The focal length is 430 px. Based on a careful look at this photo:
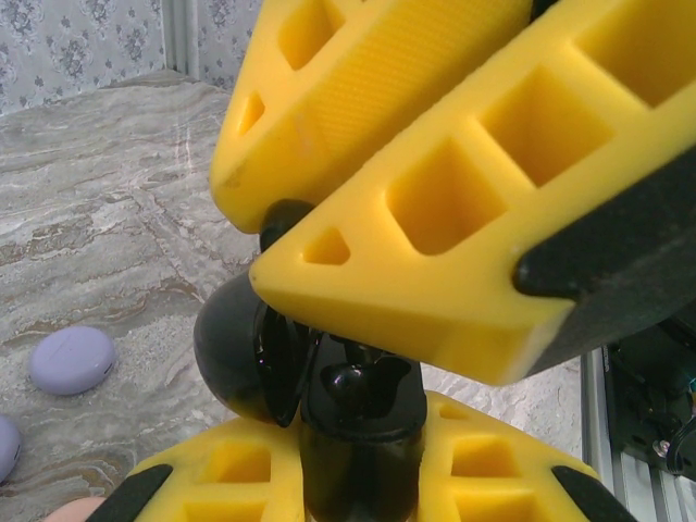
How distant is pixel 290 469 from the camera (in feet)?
0.213

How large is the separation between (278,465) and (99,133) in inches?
22.98

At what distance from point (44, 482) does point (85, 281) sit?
16.4cm

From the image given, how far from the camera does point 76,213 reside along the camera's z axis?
1.353ft

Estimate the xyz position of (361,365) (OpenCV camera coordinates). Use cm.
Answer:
(0.3, 1.8, 7.2)

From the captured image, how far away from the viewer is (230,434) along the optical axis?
73 mm

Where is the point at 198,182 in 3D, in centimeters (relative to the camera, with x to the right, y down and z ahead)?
(-17.1, -9.2, 49.4)

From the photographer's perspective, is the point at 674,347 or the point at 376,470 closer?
the point at 376,470

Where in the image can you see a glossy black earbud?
(359, 383)

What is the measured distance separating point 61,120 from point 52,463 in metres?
0.454

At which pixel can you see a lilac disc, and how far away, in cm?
(71,359), 28.3 cm

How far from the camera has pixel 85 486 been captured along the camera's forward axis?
24.3cm

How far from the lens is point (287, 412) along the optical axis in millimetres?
70

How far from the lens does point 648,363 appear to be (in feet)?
1.185

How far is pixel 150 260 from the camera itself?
0.387 m

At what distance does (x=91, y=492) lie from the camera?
242 millimetres

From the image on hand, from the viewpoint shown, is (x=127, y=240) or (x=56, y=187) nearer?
(x=127, y=240)

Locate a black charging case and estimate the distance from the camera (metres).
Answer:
(359, 457), 0.065 metres

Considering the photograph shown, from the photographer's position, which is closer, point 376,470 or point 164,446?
point 376,470

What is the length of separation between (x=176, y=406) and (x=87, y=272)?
0.155 metres
